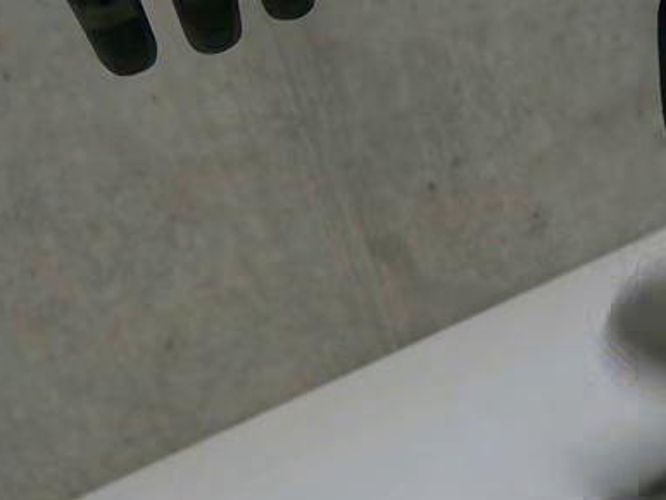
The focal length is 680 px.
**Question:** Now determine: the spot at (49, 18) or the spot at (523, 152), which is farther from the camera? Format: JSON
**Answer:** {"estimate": "spot at (523, 152)"}

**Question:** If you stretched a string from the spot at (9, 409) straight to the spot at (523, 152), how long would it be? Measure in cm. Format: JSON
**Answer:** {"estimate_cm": 57.5}

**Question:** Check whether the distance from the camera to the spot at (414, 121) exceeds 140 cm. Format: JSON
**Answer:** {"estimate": false}

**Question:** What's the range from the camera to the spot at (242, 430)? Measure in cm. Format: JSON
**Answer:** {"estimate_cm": 66.6}

